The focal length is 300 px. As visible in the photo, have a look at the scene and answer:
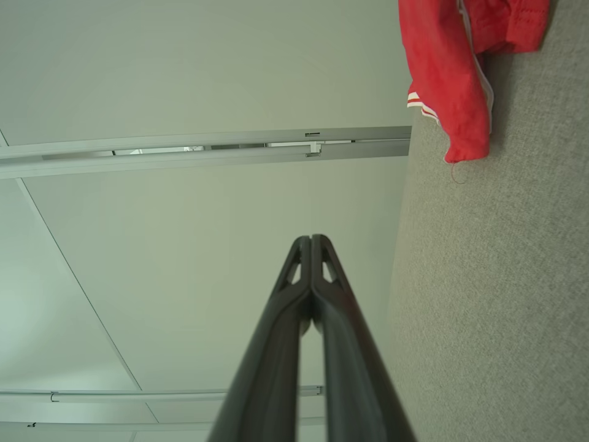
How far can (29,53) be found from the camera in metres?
0.426

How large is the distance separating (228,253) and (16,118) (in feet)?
1.351

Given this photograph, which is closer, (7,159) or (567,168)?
(567,168)

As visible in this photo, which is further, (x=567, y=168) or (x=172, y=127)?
(x=172, y=127)

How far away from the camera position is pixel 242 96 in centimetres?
45.2

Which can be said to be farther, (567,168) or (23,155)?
(23,155)

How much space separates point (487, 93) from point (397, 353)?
0.345 metres

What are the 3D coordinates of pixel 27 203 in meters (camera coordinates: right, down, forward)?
(-0.492, -0.032, 0.554)

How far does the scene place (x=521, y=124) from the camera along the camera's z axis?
161mm

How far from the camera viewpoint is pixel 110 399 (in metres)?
0.794

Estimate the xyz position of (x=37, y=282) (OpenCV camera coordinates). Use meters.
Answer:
(-0.523, 0.125, 0.613)

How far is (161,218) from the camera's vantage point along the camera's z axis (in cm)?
54.4

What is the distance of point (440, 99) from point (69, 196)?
0.610 meters

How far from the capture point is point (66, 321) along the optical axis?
0.663 metres

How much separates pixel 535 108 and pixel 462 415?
0.242m

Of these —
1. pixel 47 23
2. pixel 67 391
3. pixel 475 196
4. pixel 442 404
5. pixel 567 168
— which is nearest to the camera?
pixel 567 168

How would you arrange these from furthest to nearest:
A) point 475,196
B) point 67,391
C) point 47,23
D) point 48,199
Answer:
1. point 67,391
2. point 48,199
3. point 47,23
4. point 475,196

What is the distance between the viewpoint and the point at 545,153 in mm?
147

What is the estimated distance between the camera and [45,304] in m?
0.640

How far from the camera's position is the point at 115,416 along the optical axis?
2.745 feet

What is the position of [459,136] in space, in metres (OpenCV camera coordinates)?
(0.103, -0.052, 0.183)

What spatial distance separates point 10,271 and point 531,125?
84.2cm
